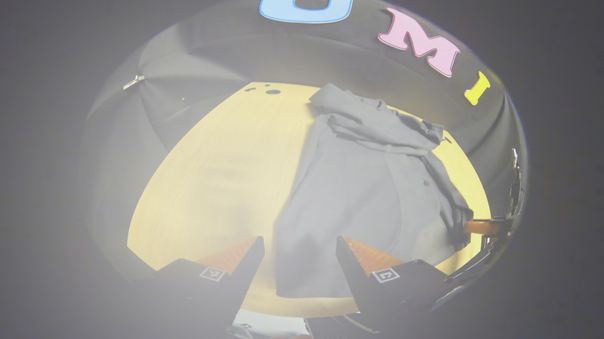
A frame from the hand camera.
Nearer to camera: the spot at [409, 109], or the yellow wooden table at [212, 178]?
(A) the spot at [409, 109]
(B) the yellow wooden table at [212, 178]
B
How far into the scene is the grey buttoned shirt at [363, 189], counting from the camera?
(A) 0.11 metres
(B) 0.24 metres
B
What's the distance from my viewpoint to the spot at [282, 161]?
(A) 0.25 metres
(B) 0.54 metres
A
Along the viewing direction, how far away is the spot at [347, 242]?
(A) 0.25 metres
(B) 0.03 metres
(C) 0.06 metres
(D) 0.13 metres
D
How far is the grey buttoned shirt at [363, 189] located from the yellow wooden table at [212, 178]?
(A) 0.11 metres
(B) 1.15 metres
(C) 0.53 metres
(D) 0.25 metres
D
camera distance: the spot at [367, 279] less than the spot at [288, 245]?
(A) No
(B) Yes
B
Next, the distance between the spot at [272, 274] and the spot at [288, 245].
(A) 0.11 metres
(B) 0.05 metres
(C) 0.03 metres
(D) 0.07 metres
B
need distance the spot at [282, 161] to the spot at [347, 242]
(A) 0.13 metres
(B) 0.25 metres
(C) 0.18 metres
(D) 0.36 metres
C
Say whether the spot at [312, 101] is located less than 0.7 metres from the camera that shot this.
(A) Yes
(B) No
A
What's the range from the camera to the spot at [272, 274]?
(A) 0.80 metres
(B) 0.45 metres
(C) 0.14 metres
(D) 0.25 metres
C
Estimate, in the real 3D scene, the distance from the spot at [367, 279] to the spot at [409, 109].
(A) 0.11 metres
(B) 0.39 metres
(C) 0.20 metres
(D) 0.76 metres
D
